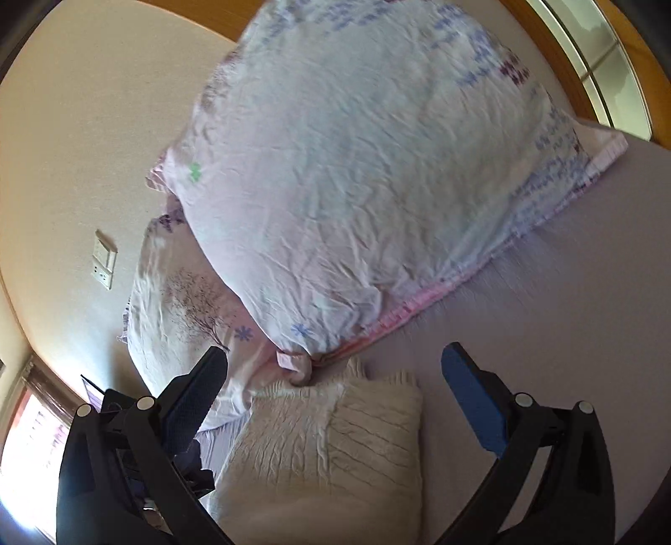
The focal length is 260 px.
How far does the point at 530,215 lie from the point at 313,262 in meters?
0.21

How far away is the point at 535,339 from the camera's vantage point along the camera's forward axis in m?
0.13

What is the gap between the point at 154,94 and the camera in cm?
28.5

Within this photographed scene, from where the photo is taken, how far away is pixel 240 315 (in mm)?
365

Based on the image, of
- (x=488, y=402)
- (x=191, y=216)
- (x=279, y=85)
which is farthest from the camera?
(x=191, y=216)

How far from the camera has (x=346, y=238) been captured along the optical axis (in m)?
0.24

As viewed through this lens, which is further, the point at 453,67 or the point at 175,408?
the point at 453,67

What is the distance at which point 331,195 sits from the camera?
0.711 feet

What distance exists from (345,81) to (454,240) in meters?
0.17

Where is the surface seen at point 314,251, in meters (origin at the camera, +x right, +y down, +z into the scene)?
(-0.018, -0.020, 0.250)

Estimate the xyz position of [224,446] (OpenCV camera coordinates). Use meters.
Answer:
(-0.202, 0.327, 0.367)

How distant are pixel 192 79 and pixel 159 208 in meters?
0.24

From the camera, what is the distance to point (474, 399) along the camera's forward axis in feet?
0.23

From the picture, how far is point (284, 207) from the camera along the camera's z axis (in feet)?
0.77

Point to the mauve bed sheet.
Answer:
(566, 336)

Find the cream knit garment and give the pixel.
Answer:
[331, 440]

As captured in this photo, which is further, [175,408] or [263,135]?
[263,135]

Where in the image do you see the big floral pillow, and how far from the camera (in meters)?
[357,168], 0.200 meters

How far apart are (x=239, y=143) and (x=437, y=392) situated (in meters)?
0.29

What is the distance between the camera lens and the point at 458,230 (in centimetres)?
21.0
